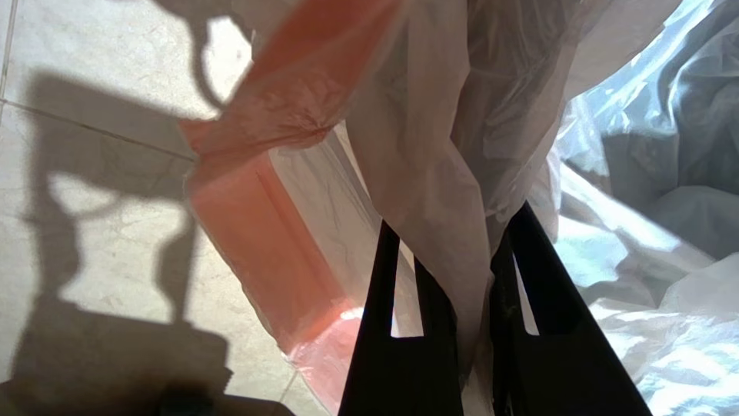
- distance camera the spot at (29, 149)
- Roughly 39.1 centimeters from the viewpoint.
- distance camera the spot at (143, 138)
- Roughly 39.8 centimeters from the viewpoint.
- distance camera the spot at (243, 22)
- Roughly 36.4 centimeters from the viewpoint.
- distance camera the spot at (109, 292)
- Roughly 47.2 centimeters from the viewpoint.
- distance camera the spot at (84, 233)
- Roughly 43.5 centimeters from the viewpoint.
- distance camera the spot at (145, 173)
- Roughly 41.4 centimeters from the viewpoint.
